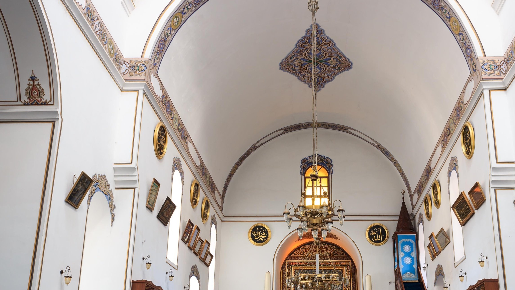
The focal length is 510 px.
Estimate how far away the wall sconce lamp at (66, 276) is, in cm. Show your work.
Endpoints: (61, 270), (68, 284)
True span ≈ 19.3 cm
Span in the image = √((68 - 61)² + (284 - 270)²) = 16 px
Depth = focal length × true span / span in the image = 510 × 19.3 / 16 = 615.2 cm
